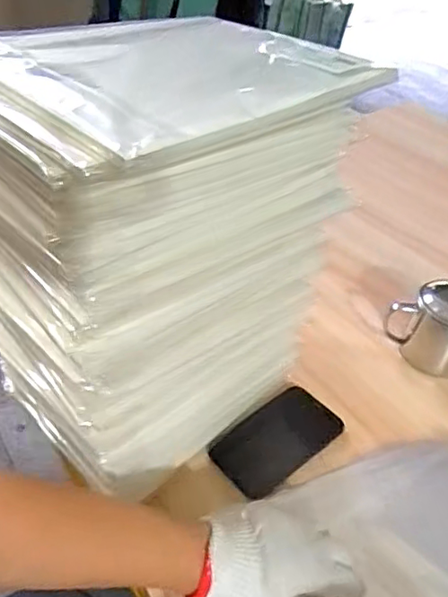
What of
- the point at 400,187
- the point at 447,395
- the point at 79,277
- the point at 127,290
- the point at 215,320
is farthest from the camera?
the point at 400,187

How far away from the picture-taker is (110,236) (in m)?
0.322

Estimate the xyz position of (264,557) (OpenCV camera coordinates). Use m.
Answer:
(0.030, 0.205, 0.456)

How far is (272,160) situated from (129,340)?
16.3 cm

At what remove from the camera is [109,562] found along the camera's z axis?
410 mm

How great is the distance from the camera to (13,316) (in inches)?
16.33

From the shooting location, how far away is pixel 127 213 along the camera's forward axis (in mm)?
325

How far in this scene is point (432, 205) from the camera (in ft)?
3.412

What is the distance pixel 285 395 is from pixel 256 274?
261 mm

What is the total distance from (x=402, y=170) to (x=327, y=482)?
0.685 m

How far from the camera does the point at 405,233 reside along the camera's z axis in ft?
3.199

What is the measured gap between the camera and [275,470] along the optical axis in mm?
641

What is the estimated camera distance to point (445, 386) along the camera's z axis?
73.7 cm

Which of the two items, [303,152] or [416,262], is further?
[416,262]

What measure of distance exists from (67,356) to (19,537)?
0.438 ft

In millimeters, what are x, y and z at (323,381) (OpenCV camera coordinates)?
(117, 99, 690)

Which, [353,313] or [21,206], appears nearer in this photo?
[21,206]

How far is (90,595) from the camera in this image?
0.553 m

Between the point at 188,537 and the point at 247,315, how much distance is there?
7.28 inches

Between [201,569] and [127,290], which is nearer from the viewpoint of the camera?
[127,290]

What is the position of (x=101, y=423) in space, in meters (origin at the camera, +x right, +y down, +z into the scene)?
(-0.095, 0.096, 0.421)

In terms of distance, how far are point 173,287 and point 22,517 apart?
0.191 metres

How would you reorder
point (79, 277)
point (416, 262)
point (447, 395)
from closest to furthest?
point (79, 277)
point (447, 395)
point (416, 262)
